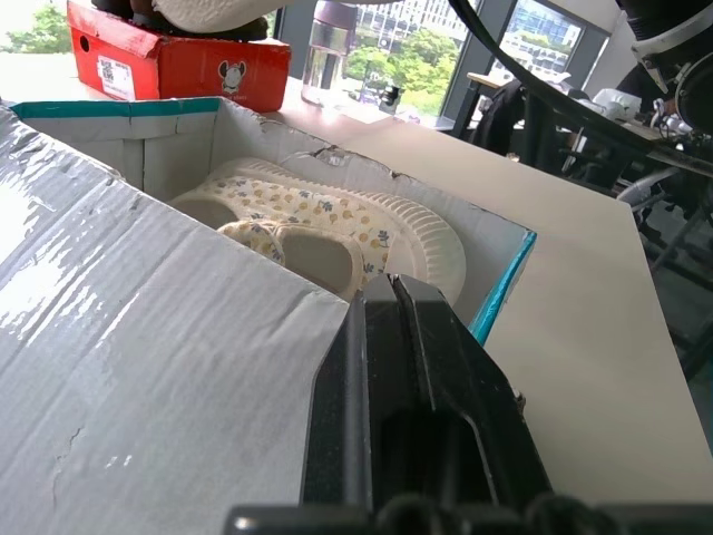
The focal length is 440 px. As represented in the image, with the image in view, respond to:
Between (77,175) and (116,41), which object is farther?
(116,41)

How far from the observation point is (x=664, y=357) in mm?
361

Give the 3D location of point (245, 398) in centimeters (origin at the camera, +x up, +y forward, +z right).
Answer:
(-3.3, 11.3, -2.9)

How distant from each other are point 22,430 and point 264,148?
234 mm

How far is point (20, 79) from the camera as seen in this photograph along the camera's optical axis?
48.8 centimetres

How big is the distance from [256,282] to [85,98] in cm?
48.8

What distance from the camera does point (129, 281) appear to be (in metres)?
0.135

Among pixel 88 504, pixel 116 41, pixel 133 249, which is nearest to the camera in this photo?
pixel 88 504

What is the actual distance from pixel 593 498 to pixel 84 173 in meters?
0.283

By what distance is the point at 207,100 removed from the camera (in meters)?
0.294

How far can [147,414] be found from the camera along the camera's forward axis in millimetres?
112

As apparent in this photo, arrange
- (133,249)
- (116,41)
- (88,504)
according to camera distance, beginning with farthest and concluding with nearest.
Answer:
1. (116,41)
2. (133,249)
3. (88,504)

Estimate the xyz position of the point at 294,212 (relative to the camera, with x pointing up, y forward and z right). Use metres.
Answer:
(0.034, 0.266, -0.037)

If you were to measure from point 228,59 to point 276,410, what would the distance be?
510 millimetres

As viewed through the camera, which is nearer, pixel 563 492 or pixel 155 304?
pixel 155 304

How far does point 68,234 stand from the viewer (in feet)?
0.477

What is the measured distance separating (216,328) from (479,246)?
0.607 feet

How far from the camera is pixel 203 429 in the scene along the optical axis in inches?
4.34

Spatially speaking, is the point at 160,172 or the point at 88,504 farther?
the point at 160,172

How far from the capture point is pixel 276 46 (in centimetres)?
56.7

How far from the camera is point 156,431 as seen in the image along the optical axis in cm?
11.0

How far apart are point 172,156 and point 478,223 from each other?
0.203m

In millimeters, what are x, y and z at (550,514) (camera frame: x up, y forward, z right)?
(-30, 53, 24)
